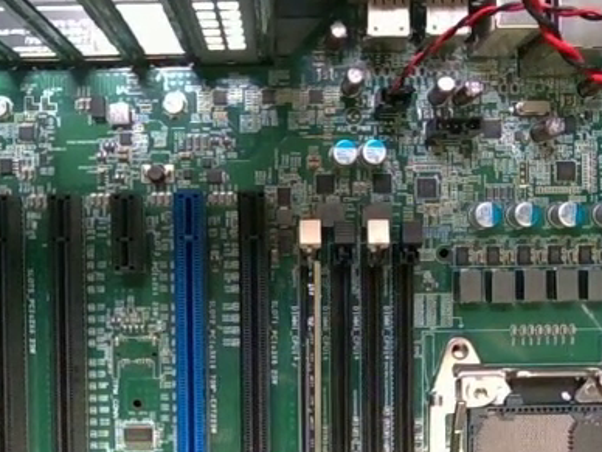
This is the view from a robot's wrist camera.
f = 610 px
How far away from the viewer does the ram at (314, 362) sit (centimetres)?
19.6

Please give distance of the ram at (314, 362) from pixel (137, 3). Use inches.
4.6

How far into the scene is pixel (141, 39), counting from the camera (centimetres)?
18.4

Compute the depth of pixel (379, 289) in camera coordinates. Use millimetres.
202

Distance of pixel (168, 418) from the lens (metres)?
0.199

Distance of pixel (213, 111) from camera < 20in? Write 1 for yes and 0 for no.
1

